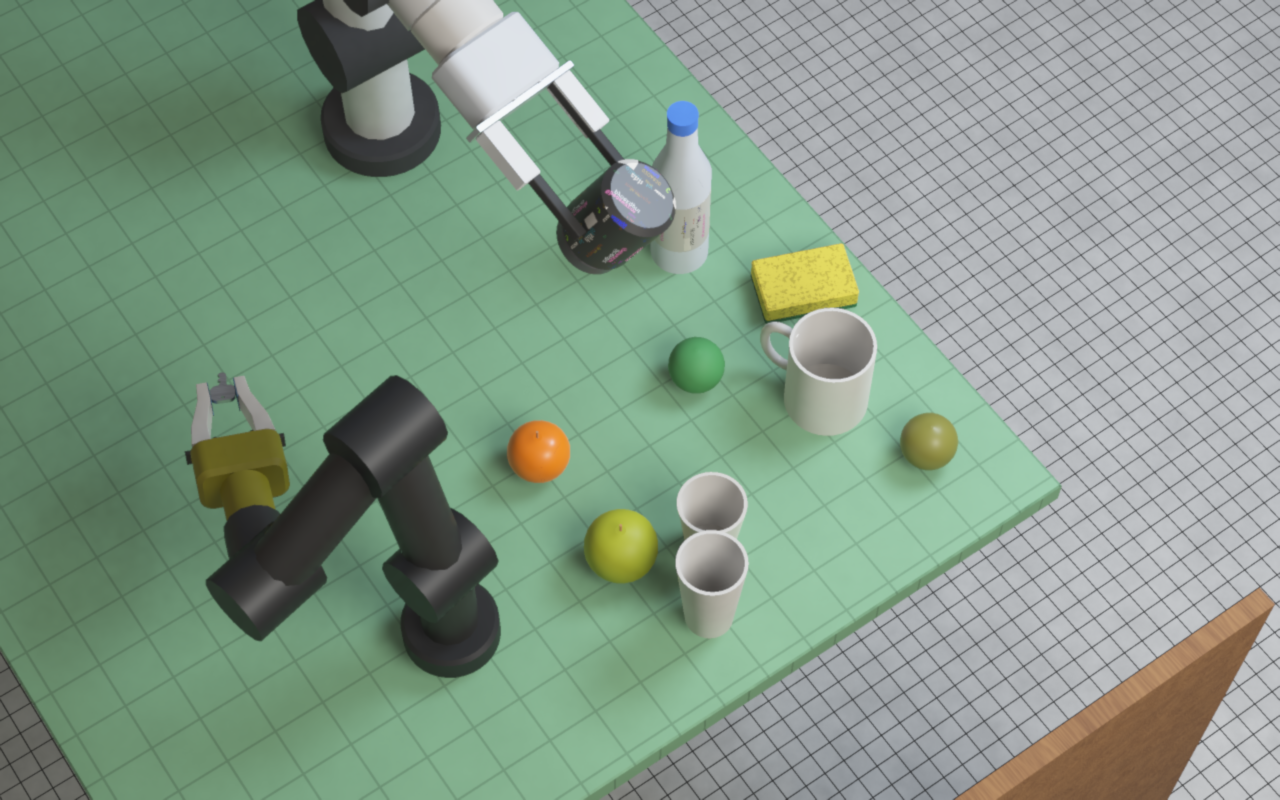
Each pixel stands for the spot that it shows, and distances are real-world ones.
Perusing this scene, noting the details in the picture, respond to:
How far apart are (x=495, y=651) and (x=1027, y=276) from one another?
1286 millimetres

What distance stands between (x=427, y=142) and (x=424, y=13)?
48.5cm

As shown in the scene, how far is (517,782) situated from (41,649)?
471 mm

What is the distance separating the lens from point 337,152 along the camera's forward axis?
2.42 metres

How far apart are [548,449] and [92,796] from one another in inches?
20.87

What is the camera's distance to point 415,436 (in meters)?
1.88

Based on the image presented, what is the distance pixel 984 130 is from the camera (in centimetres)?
329.8

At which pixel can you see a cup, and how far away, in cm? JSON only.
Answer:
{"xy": [711, 504], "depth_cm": 219.5}

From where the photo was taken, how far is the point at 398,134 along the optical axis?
2.42 metres

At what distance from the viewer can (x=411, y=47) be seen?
230.6cm

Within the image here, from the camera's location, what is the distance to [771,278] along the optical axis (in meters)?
2.34

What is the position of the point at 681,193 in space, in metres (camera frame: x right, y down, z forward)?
(0.041, -0.203, 2.253)

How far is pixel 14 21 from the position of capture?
2.55 meters

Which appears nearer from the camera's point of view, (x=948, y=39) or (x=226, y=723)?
(x=226, y=723)

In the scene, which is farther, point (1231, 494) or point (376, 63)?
point (1231, 494)

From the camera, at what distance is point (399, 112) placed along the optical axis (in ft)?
7.86

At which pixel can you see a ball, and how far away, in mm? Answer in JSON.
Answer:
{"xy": [929, 441], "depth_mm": 2211}

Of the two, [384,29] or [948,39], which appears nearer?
[384,29]

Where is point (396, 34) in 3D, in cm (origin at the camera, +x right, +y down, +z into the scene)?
(-24.3, -36.4, 228.5)
